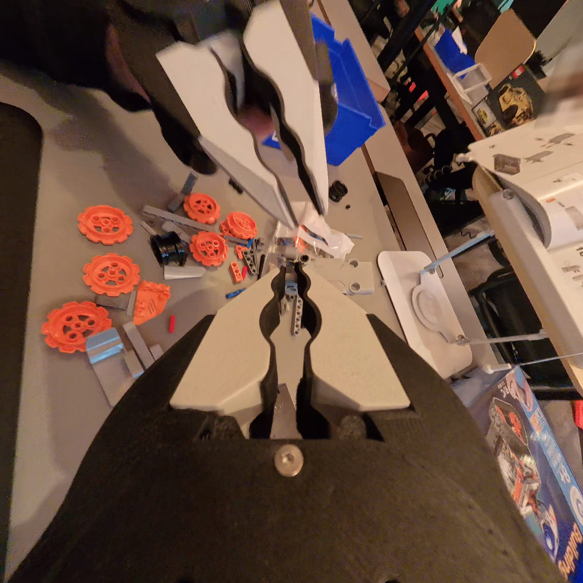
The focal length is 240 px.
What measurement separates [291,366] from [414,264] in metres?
0.329

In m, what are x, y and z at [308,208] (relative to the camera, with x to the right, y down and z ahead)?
(0.022, -0.106, 0.310)

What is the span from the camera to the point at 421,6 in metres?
0.696

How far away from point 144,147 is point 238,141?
233 millimetres

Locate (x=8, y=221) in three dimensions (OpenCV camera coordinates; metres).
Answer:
(-0.217, -0.054, 0.187)

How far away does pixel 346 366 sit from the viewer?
0.243 ft

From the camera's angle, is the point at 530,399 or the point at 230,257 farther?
the point at 530,399

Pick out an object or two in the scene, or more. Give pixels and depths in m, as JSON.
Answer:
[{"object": "open instruction booklet", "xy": [552, 189], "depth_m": 0.263}, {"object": "grey desk", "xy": [63, 410], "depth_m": 0.176}]

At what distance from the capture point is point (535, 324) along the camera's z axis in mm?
1035

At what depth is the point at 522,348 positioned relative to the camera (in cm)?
106.9

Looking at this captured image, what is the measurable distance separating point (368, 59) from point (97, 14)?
29.36 inches

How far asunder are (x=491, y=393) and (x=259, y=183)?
16.22 inches

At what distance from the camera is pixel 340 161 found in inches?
17.76

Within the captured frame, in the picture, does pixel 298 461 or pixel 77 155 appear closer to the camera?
pixel 298 461

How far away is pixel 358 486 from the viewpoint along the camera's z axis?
1.80 inches

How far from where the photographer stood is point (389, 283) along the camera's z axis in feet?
1.335

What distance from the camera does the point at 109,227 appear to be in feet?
0.738

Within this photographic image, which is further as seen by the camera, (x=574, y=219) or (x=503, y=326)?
(x=503, y=326)
